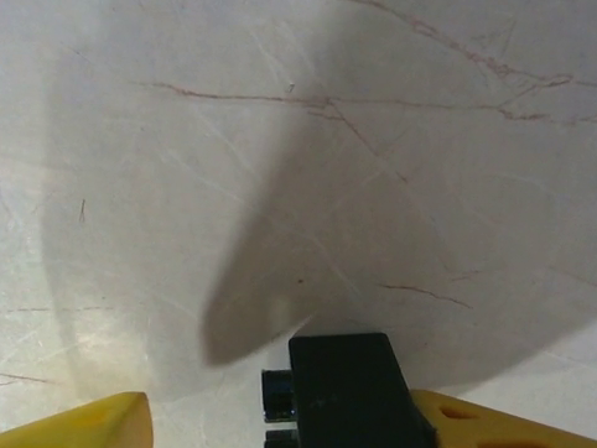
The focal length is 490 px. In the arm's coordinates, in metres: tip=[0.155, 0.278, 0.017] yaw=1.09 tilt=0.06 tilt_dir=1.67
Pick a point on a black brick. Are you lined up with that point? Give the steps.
Black brick: pixel (351, 430)
Going straight down, the gripper lands at: (272, 417)
Offset right in the image ~ 0.010 m
Offset up in the image ~ 0.014 m, ignoring height (the point only appears below the landing spot because of the viewpoint)
Image right, in the arm's axes = (cos(yaw), sin(yaw)) = (cos(1.09), sin(1.09)) = (0.462, 0.887)
Image up, in the arm's axes = (-sin(yaw), cos(yaw)) = (-0.887, 0.462)
Move = offset right * image right + offset up * image up = 0.010 * (0.462, 0.887) + 0.014 * (-0.887, 0.462) = (-0.008, 0.015) m
Target = tip + move = (0.155, 0.278) + (-0.008, 0.015) = (0.147, 0.293) m
Length of the move = sqrt((-0.008)**2 + 0.015**2) = 0.017 m
Lined up (within 0.02 m)? 0.017 < 0.02, so yes
